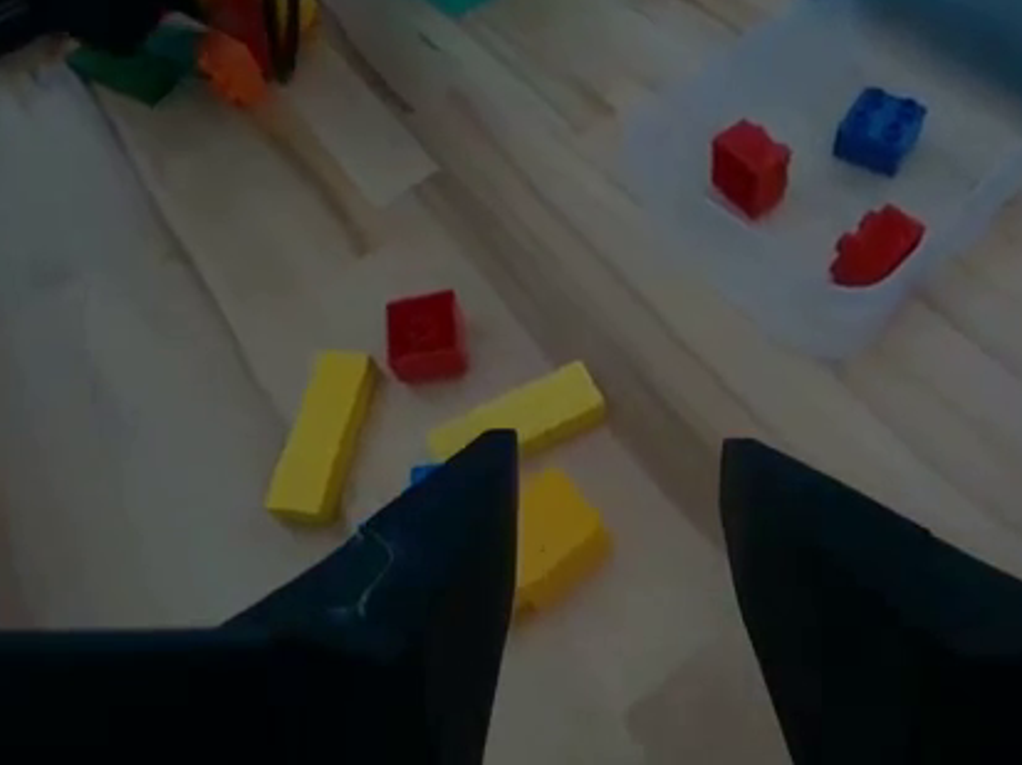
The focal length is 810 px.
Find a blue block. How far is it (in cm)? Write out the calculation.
Pixel: (882, 125)
Edge pixels: (844, 117), (914, 143)
Size in pixels = sqrt((914 - 844)^2 + (143 - 117)^2) = 75 px
Physical size: about 3.4 cm
Distance = focal length * physical size / size in pixels = 810 * 3.4 / 75 = 36.7 cm
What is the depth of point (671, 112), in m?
0.43
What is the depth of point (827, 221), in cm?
38.0
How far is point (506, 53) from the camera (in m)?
0.48
